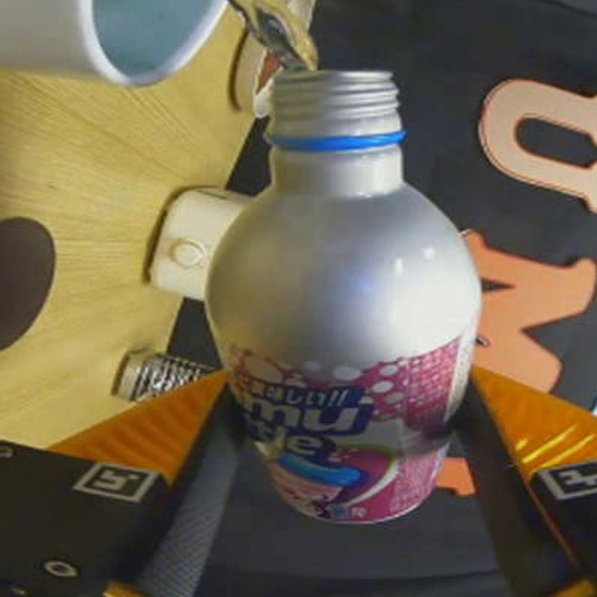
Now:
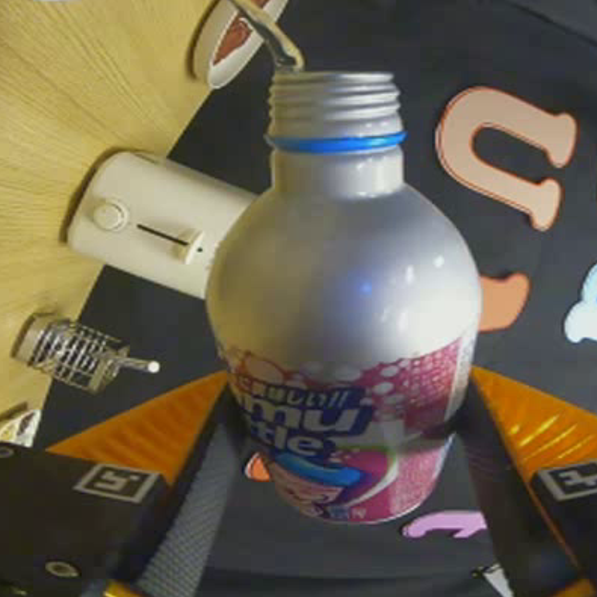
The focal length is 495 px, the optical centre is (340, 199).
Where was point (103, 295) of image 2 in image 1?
[186, 326]
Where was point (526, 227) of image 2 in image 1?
[583, 211]
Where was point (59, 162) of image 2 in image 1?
[133, 209]
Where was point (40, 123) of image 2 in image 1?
[110, 176]
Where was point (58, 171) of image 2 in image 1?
[133, 218]
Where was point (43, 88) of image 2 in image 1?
[109, 144]
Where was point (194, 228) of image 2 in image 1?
hidden
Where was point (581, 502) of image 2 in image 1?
on the gripper
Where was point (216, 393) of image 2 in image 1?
on the gripper
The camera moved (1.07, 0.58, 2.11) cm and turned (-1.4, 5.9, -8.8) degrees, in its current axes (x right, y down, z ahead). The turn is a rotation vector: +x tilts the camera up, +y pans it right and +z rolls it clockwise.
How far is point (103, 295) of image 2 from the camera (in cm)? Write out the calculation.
In image 1: (186, 326)
Lens distortion: too large to triangulate
Depth ≈ 66.9 cm
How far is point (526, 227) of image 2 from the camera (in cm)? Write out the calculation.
In image 1: (583, 211)
Lens distortion: too large to triangulate
Depth ≈ 81.8 cm
